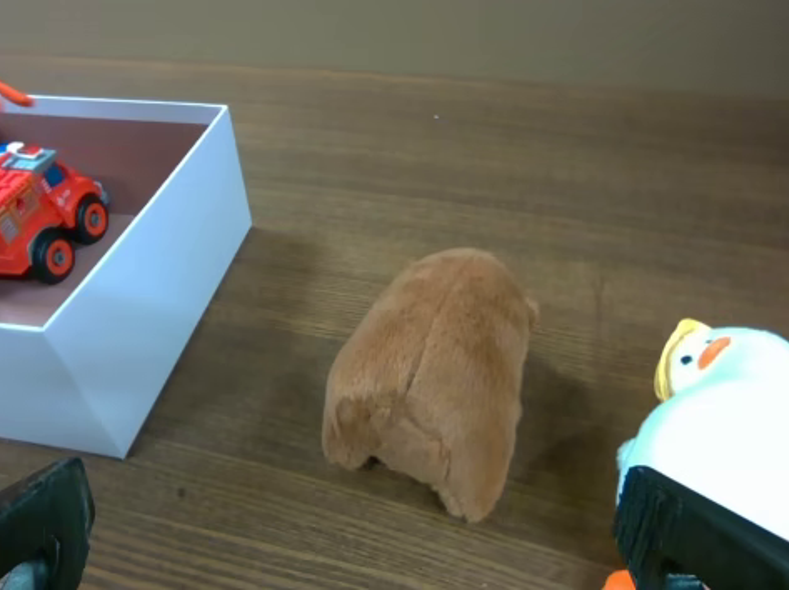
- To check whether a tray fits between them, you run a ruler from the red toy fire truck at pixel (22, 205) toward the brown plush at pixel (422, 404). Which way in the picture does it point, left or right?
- right
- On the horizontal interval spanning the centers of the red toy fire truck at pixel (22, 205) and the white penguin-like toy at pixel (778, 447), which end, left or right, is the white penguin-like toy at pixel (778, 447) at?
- right
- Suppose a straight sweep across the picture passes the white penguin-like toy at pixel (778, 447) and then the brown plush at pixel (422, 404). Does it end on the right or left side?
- left
